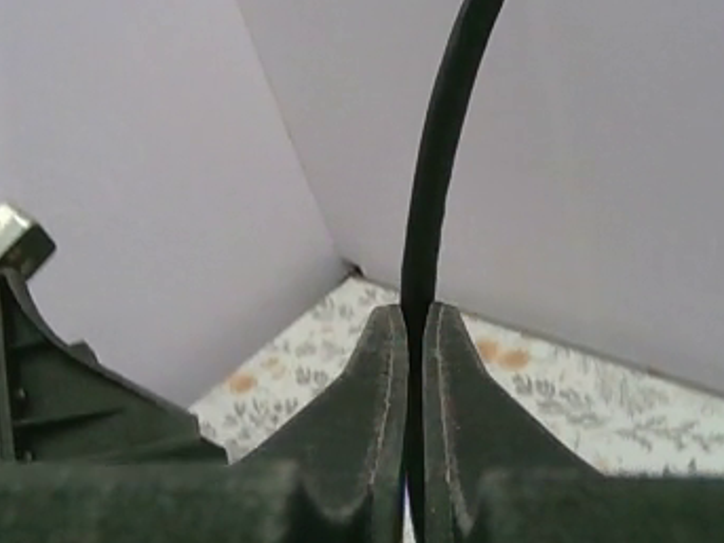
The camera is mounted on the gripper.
### ok so the surface at (343, 324) and the surface at (482, 444), which one is further away from the camera in this shot
The surface at (343, 324)

### ok so the surface at (663, 83) and the surface at (129, 427), which one is further away from the camera in this shot
The surface at (663, 83)

### ok so the surface at (366, 53) and the surface at (710, 288), which one is further away from the camera in this shot
The surface at (366, 53)

### What distance is there between the surface at (484, 267) and the surface at (482, 444)?
0.760 meters

### Camera-to-surface at (484, 267) range?
0.837 meters

